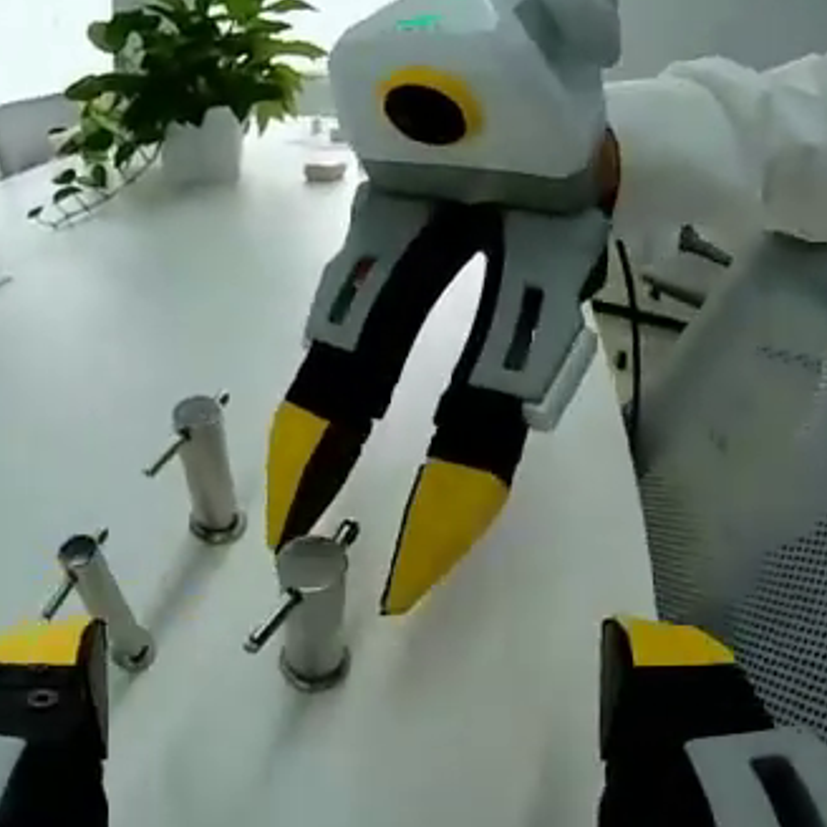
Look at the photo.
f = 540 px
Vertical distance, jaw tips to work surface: 2.7 inches
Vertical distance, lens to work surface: 7.2 inches
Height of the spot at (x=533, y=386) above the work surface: 4.3 inches
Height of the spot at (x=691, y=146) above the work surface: 7.0 inches
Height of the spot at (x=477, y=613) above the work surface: 0.0 inches
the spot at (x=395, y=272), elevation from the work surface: 4.8 inches
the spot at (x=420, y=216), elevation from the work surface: 5.4 inches
